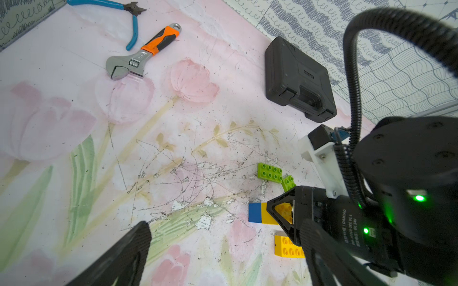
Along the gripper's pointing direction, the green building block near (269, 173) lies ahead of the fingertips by 0.220 m.
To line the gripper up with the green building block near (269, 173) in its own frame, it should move 0.096 m to the right and 0.133 m down.
